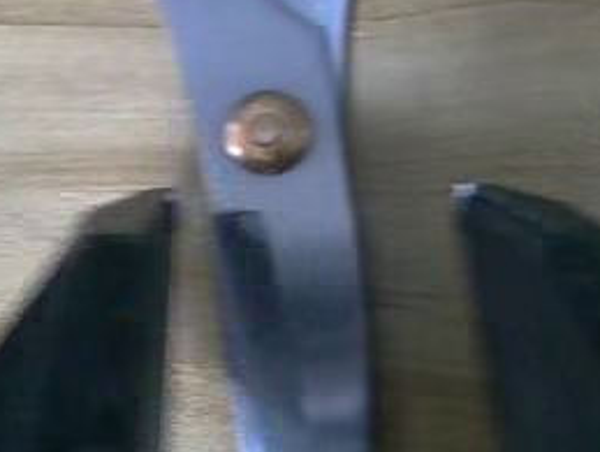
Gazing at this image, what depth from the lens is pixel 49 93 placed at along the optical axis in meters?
0.128

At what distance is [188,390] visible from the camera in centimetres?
12.1

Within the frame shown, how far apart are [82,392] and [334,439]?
0.046 metres

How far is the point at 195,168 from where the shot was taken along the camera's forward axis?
124 mm

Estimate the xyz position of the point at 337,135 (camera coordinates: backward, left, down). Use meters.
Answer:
(-0.118, -0.005, -0.012)

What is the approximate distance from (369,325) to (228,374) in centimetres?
1.9

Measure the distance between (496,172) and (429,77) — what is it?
1.5cm

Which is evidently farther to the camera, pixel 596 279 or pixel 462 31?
pixel 462 31

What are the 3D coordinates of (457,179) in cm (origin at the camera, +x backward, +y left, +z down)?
(-11.9, -2.0, -0.6)

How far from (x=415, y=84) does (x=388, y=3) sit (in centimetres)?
1.2

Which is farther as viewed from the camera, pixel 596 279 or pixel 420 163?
pixel 420 163

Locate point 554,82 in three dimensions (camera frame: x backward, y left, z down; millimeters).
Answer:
(-119, -33, -19)

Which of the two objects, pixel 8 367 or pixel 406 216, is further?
pixel 406 216

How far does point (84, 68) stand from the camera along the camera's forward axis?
0.417 feet

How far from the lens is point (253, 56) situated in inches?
4.73

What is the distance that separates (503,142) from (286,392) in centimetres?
4.2

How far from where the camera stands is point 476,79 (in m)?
0.120

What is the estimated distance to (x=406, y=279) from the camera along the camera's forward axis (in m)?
0.118

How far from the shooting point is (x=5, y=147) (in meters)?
0.128

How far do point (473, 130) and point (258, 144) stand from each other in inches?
1.10

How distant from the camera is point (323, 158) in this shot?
0.387ft
